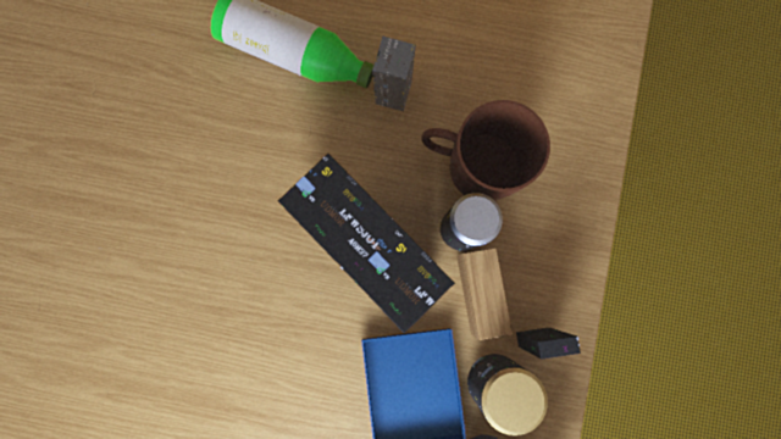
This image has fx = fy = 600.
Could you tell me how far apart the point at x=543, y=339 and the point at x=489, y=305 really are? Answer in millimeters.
68

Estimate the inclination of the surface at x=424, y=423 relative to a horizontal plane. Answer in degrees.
0

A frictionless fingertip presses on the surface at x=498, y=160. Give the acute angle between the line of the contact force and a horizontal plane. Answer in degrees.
90

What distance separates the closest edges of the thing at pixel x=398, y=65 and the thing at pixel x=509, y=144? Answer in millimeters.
49

